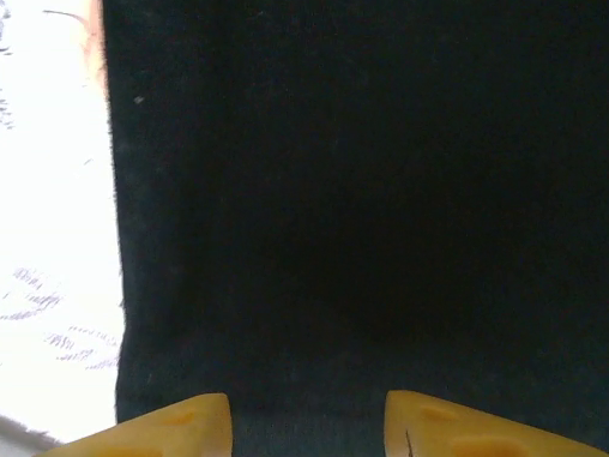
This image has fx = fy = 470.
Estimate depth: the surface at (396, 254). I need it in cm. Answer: Close to 11.1 cm.
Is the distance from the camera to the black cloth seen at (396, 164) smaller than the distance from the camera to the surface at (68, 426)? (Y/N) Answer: Y
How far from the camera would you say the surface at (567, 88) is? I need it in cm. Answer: The depth is 9.9 cm.
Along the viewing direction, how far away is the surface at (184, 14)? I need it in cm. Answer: Depth: 9.6 cm.
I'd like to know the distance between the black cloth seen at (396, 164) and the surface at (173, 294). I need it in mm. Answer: 62 mm or so.
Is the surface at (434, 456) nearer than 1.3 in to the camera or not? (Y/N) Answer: N
